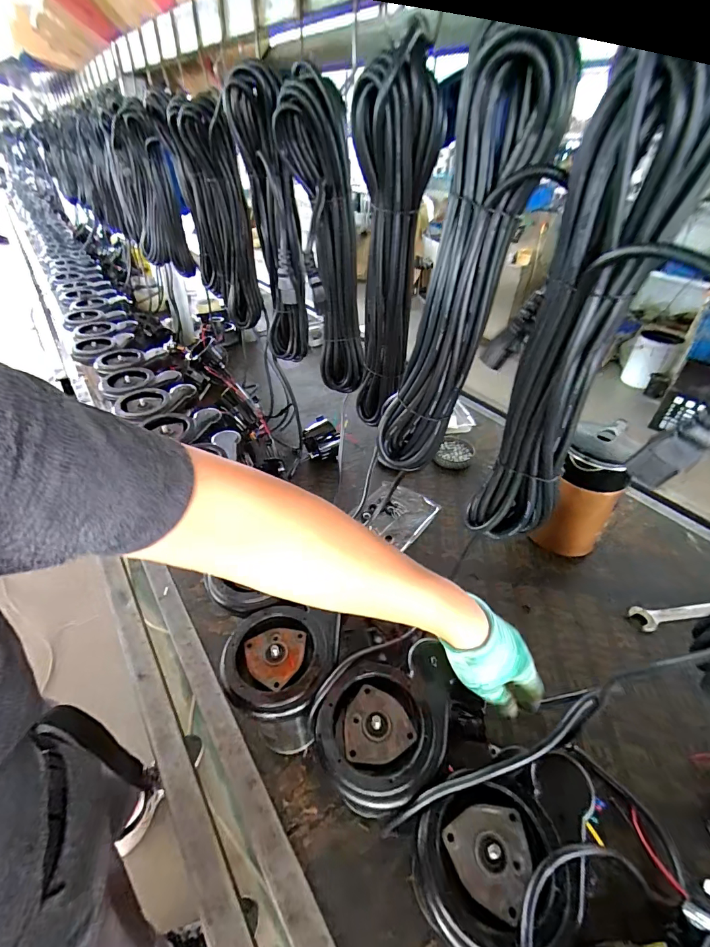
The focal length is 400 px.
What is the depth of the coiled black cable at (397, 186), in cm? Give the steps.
Opposite edges: (378, 55), (378, 421)
True span ≈ 38.5 cm
Apparent span = 421 − 55 = 366 px
Depth = focal length × true span ÷ apparent span = 400 × 38.5 ÷ 366 = 42.1 cm
